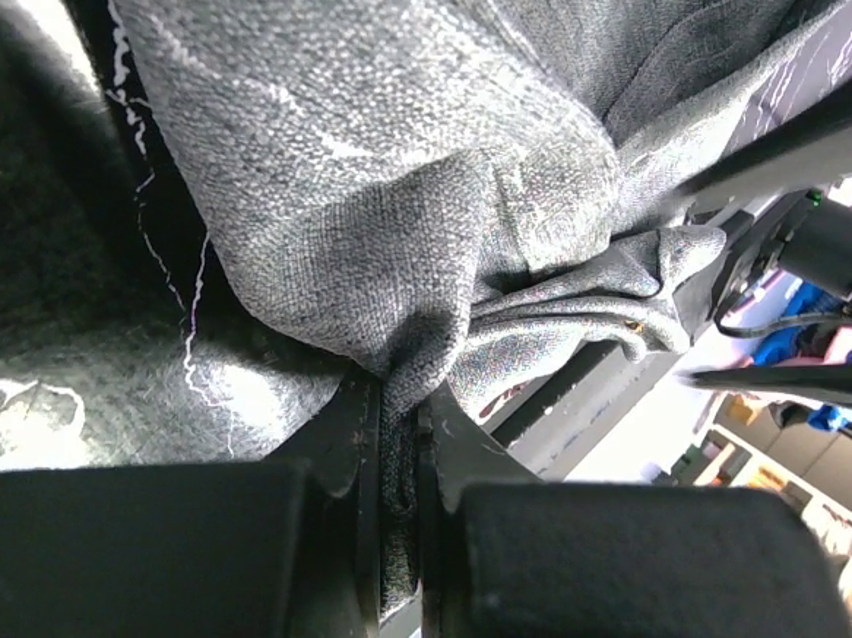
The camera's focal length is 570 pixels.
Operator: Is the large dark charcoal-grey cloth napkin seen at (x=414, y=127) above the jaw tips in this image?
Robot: yes
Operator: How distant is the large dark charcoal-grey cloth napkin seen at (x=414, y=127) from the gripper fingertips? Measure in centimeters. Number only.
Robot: 7.1
